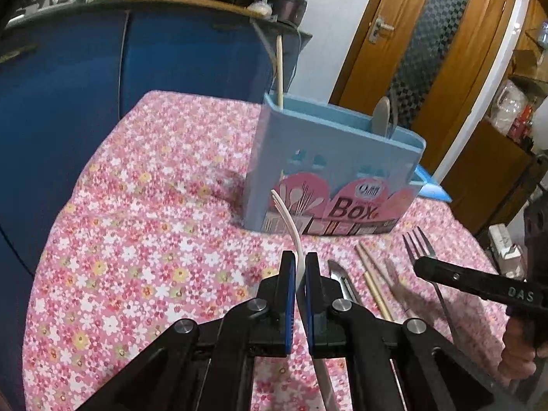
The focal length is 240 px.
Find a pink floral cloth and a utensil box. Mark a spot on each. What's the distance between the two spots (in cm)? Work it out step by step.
Pink floral cloth: at (148, 246), depth ≈ 15.7 cm
Utensil box: at (341, 178), depth ≈ 19.6 cm
Offset across the image ≈ 16.4 cm
Depth offset = 19.6 - 15.7 = 3.9 cm
Distance = √(offset across the image² + depth offset²) = √(16.4² + 3.9²) = 16.9 cm
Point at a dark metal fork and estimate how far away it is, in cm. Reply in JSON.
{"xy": [419, 250], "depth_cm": 26.5}
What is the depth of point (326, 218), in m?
0.223
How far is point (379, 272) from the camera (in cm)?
21.9
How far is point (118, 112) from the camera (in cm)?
39.6
